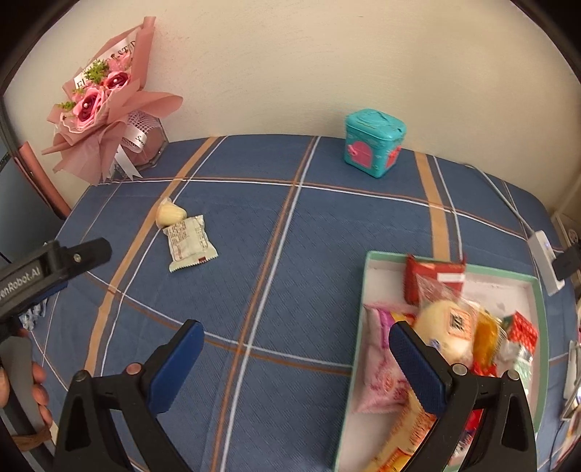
> Okay, point (x=270, y=296) versus point (x=466, y=339): which one's closer to the camera?
point (x=466, y=339)
> What's the z-distance of point (x=315, y=434) from the camera?
about 160 millimeters
> Q: distance between point (x=466, y=192) and point (x=466, y=339)?
about 296 millimeters
> Could you figure out which of point (x=256, y=389) and point (x=466, y=192) is farther away?
point (x=466, y=192)
> Depth of point (x=135, y=190) from the viewer?
about 366 millimeters
> Quick one: depth of point (x=325, y=126)?
about 374 millimeters
